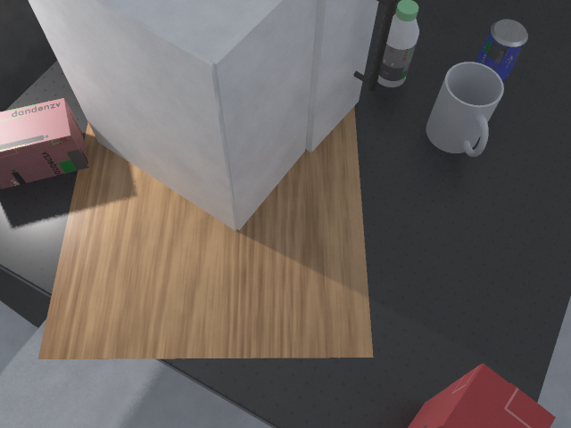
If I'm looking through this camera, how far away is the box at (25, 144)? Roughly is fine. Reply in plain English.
That's 28 inches.
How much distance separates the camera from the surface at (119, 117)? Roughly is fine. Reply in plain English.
About 27 inches from the camera.
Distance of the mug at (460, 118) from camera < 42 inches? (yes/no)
yes
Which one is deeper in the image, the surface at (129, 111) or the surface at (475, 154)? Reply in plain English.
That's the surface at (475, 154).
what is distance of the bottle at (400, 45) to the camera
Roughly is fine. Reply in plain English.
About 31 inches from the camera.
